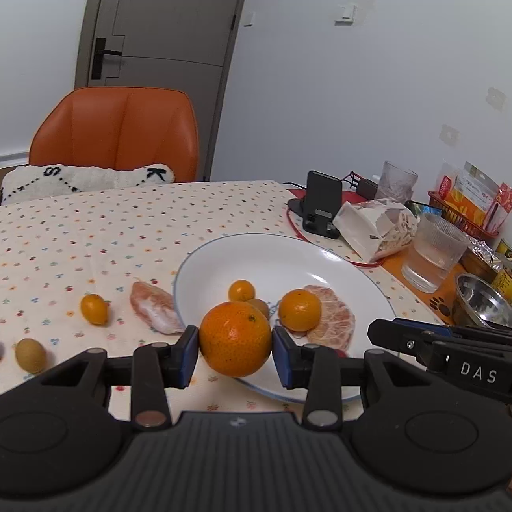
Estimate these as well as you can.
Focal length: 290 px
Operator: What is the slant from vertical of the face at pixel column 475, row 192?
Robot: roughly 16°
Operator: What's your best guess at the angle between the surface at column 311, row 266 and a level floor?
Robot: roughly 47°
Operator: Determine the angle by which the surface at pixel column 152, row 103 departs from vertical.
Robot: roughly 37°
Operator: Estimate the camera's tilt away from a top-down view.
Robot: roughly 58°
